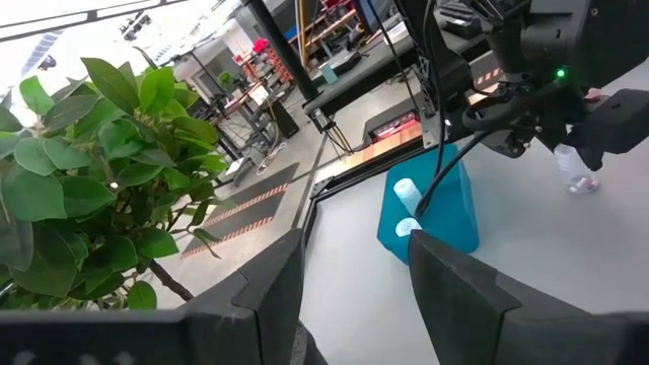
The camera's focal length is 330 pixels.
A string stretched from the spot at pixel (x=112, y=283) to the spot at pixel (x=371, y=50) would measure 100cm.
Looking through the camera, the spot at pixel (x=371, y=50) is about 103cm away.
The spot at pixel (x=112, y=283) is at a depth of 21cm.
The spot at pixel (x=487, y=142) appears at a camera distance of 35cm.
